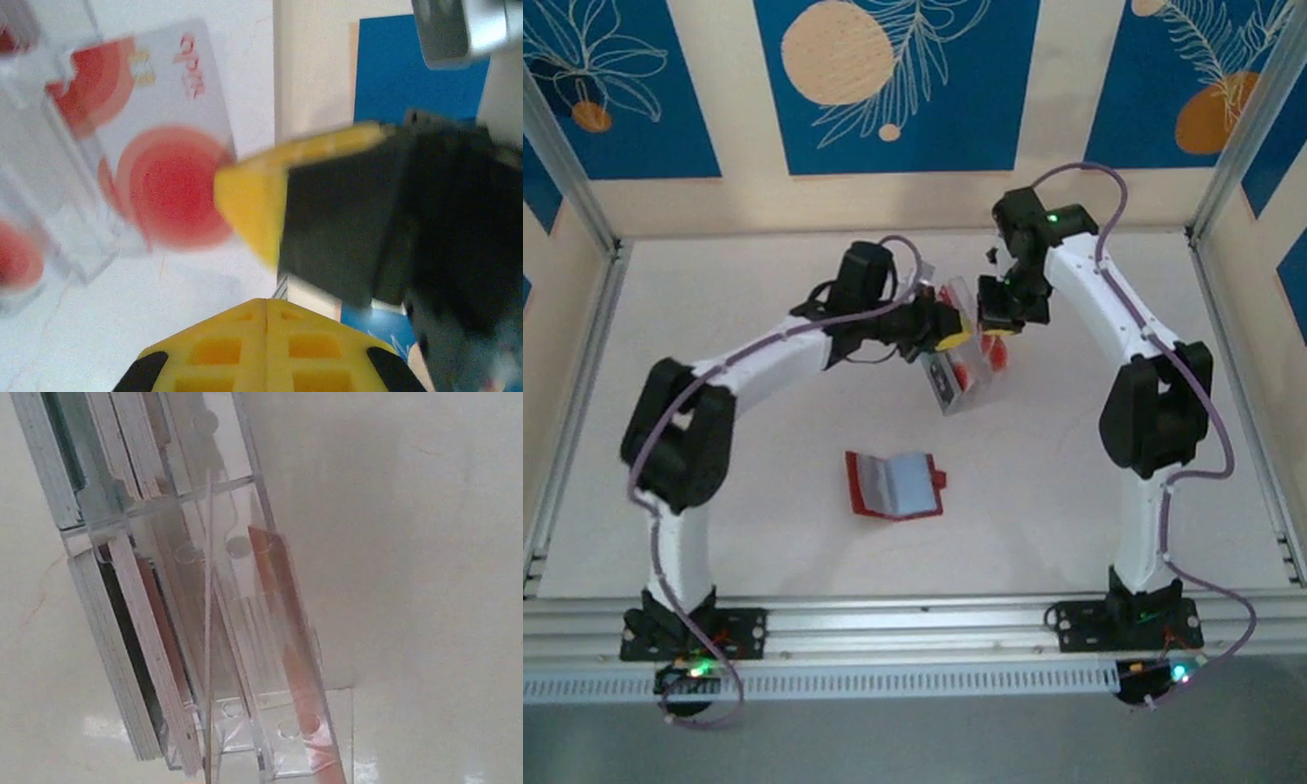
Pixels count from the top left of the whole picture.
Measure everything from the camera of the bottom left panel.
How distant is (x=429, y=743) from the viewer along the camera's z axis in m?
0.235

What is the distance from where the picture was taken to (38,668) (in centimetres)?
25.8

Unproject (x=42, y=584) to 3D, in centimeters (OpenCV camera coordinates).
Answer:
(-10.9, -0.2, 24.6)

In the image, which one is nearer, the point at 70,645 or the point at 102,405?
the point at 102,405

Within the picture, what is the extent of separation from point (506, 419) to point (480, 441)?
0.010m

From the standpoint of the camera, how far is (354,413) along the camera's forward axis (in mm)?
207

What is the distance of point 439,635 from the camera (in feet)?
0.729

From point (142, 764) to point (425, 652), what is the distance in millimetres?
152

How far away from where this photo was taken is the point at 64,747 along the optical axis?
0.879 ft

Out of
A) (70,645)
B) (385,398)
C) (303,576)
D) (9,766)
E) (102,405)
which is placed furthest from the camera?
(9,766)

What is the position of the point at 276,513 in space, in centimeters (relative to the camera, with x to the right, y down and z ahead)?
(0.5, -3.1, 22.1)

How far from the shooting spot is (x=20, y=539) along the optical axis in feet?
0.795

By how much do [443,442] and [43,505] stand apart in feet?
0.568

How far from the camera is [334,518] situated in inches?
8.57

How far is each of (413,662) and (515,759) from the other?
62mm

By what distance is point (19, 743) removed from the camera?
0.273 metres

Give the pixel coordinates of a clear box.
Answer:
(235, 445)

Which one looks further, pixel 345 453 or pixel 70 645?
pixel 70 645
